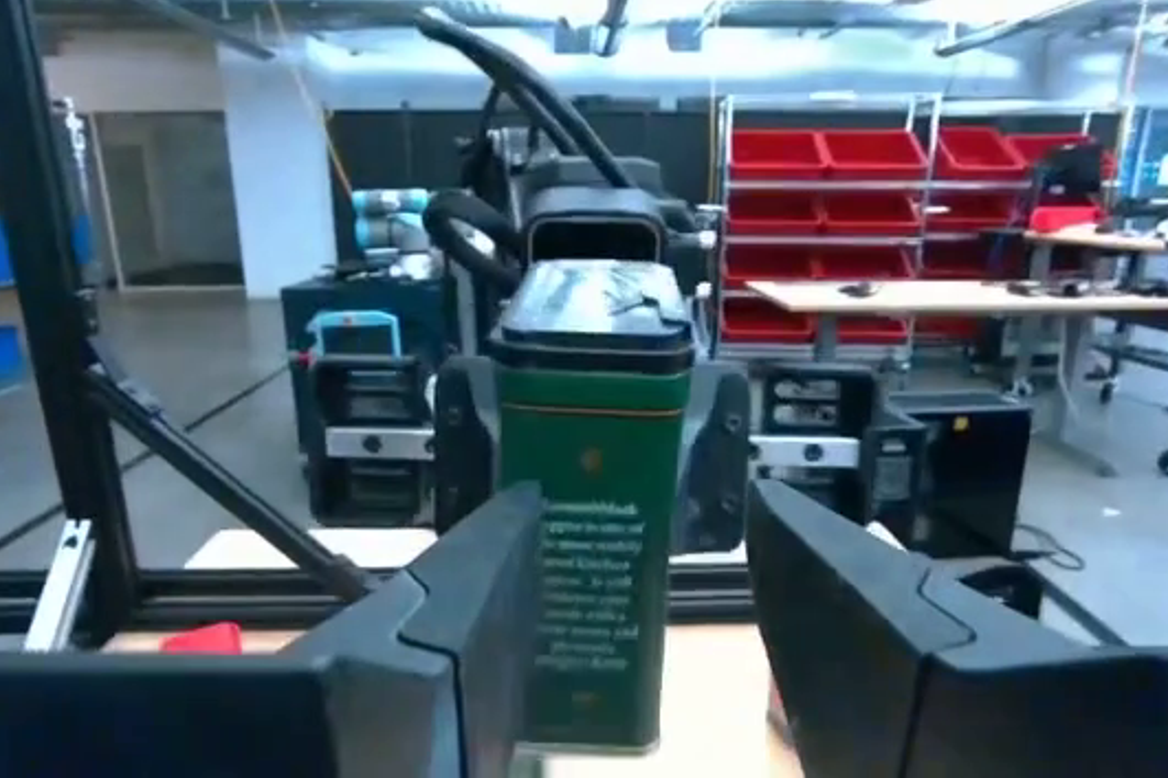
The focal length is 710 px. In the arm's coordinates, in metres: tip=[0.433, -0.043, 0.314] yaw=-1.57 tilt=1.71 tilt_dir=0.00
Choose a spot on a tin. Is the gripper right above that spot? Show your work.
Tin: pixel (597, 493)
Going straight down, the gripper lands at: (646, 542)
Gap right in the picture ≈ -0.007 m
Gap up in the picture ≈ 0.001 m
Picture right, in the arm's axes = (cos(yaw), sin(yaw)) = (cos(-1.57), sin(-1.57)) = (0.001, -1.000)
Picture up, in the arm's axes = (-sin(yaw), cos(yaw)) = (1.000, 0.001)
Move = gap right × picture right + gap up × picture up = -0.007 × (0.001, -1.000) + 0.001 × (1.000, 0.001) = (0.001, 0.007) m
Target = tip + move = (0.433, -0.043) + (0.001, 0.007) = (0.434, -0.036) m
Distance to move = √(0.001² + 0.007²) = 0.007 m
Lined up (within 0.02 m)? 0.007 < 0.02, so yes
